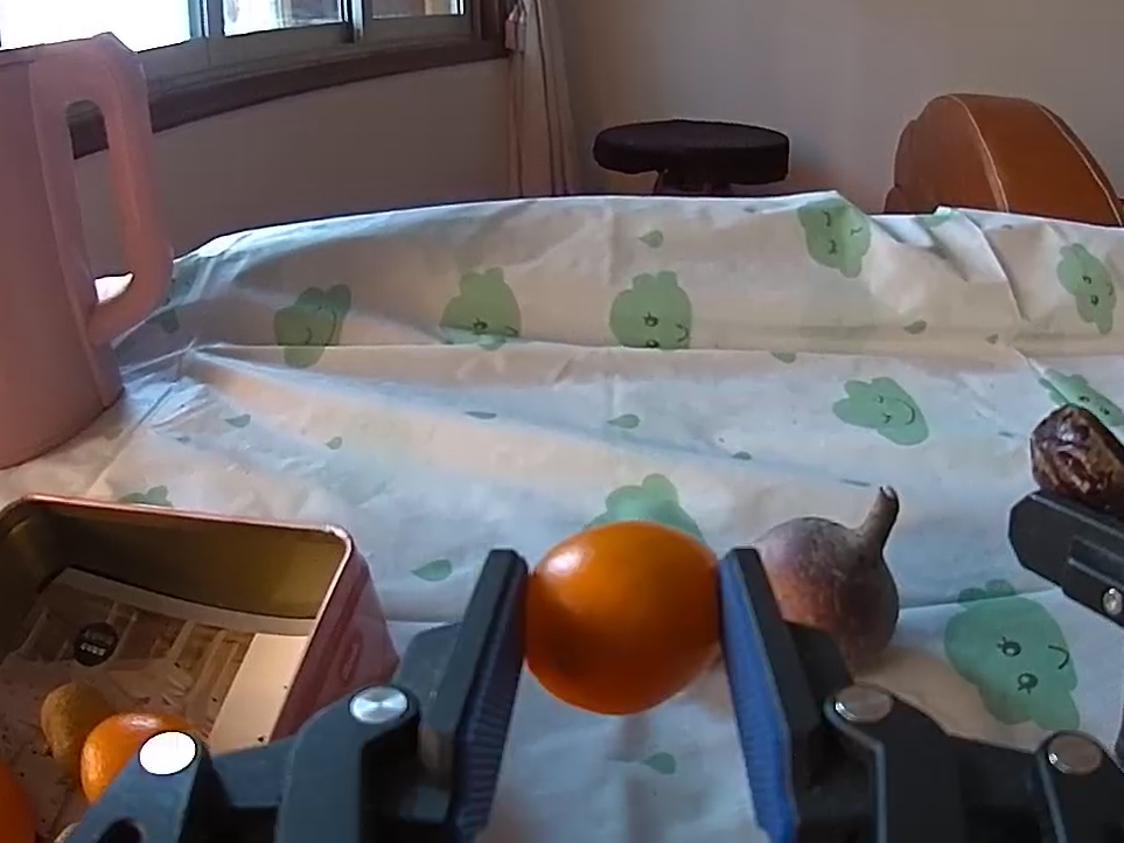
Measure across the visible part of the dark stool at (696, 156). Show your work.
Actual size: about 56.9 cm
Edge pixels: (593, 153), (787, 160)
Apparent size = sqrt((787 - 593)^2 + (160 - 153)^2) = 194 px
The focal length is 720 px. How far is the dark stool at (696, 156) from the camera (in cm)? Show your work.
Depth = focal length * actual size / apparent size = 720 * 56.9 / 194 = 211.2 cm
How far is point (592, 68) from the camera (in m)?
2.384
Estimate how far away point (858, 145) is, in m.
2.268
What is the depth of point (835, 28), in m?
2.107
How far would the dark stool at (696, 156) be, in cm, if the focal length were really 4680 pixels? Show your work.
Depth = focal length * actual size / apparent size = 4680 * 56.9 / 194 = 1372.6 cm
